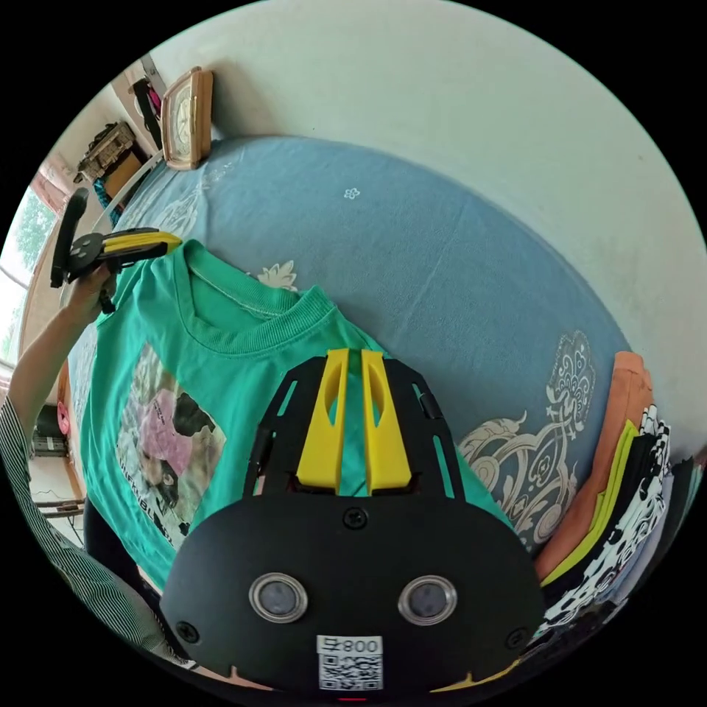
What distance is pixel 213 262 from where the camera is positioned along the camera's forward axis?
0.710 ft

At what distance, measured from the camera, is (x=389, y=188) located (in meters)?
0.23

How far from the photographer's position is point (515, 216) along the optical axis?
213 millimetres

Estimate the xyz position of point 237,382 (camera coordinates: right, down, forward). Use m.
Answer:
(-0.123, 0.024, 0.192)

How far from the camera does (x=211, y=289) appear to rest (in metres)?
0.22

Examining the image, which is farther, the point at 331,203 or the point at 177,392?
the point at 331,203

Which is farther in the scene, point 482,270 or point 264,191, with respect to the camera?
point 264,191

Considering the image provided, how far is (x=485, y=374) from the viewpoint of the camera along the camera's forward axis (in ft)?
0.60

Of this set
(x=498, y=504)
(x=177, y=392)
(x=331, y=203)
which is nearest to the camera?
(x=498, y=504)

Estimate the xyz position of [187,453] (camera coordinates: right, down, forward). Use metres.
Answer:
(-0.202, 0.113, 0.182)

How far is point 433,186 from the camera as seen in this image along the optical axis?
224mm

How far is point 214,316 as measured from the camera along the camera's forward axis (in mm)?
210

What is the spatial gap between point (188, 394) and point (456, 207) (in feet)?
1.36

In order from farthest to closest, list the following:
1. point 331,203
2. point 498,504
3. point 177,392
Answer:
1. point 331,203
2. point 177,392
3. point 498,504

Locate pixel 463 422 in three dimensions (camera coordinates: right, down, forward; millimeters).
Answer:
(104, 61, 178)

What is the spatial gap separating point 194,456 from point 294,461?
22.1 centimetres

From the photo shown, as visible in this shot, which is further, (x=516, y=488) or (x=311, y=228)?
(x=311, y=228)

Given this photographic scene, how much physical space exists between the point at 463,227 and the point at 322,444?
0.28 meters

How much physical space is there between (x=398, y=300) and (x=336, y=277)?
71mm

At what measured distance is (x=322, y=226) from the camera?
0.732ft

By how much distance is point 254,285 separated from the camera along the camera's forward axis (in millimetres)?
206

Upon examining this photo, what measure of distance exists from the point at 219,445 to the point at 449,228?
368 millimetres

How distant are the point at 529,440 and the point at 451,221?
0.28 meters
